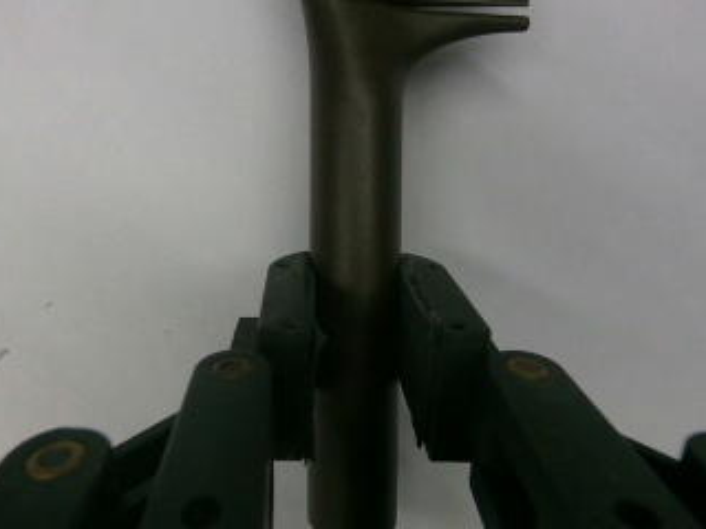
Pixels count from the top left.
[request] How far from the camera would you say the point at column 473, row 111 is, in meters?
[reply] 0.113 m.
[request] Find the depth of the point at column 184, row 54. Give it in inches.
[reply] 4.3 in.
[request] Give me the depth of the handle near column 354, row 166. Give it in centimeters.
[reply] 7.8 cm.
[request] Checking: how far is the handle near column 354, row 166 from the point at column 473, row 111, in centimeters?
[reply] 4.9 cm.
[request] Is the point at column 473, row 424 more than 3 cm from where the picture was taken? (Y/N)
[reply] Y.
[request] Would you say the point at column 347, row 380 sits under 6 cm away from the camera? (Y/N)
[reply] N.
